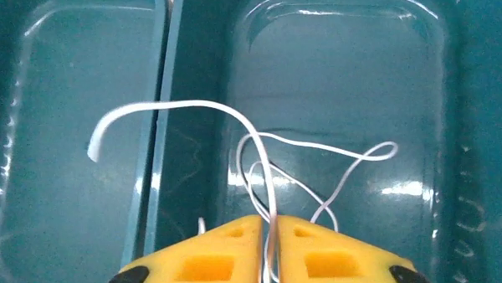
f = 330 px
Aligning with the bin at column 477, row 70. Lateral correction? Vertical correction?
10.8 cm to the right, then 1.6 cm up.
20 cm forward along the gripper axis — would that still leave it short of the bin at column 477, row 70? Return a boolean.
False
